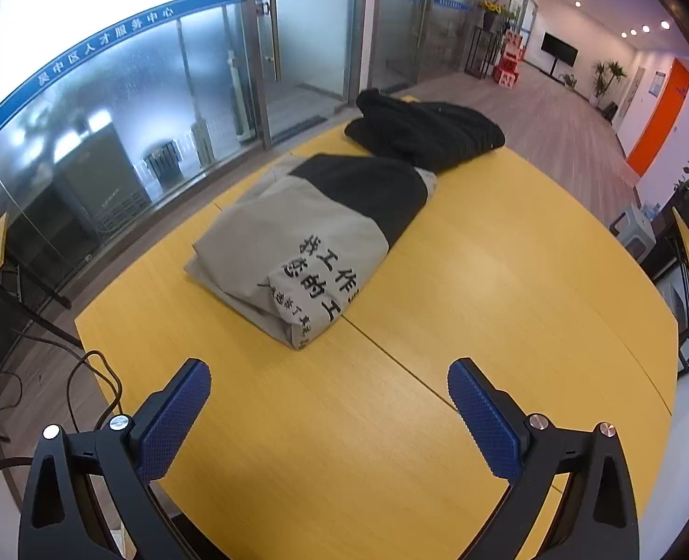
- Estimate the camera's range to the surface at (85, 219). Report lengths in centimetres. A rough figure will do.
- 107 centimetres
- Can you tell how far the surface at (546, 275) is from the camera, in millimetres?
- 477 millimetres
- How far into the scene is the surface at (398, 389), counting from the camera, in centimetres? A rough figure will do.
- 37 centimetres
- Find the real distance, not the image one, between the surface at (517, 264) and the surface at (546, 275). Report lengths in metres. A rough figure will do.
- 0.08 metres
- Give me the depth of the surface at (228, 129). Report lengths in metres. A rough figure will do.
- 1.59 metres
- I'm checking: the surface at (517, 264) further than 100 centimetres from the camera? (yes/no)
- No
